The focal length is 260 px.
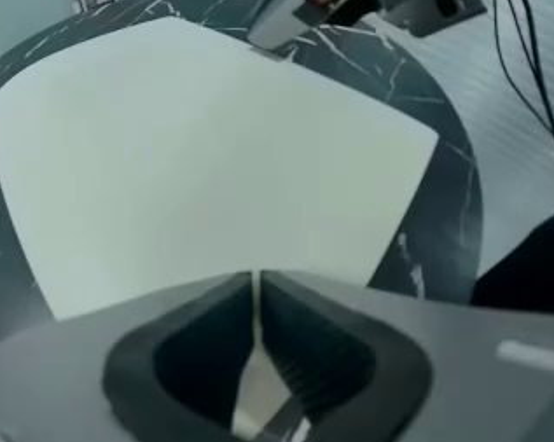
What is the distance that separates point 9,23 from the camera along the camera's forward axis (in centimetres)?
79.3

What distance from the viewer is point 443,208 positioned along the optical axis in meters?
0.21

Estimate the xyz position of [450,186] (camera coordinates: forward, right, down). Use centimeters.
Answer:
(21.8, 15.4, -2.3)

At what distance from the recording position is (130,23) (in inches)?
13.56

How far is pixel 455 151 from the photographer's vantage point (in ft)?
0.78

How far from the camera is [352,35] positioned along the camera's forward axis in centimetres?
33.0

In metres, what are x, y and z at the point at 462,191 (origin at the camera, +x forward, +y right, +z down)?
(0.217, 0.166, -0.018)

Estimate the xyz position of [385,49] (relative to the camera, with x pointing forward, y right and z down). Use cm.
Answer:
(31.9, 16.7, -23.8)

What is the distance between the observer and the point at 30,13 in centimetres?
85.3

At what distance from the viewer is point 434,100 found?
275 millimetres

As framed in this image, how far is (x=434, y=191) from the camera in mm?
214

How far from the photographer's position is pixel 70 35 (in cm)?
32.6
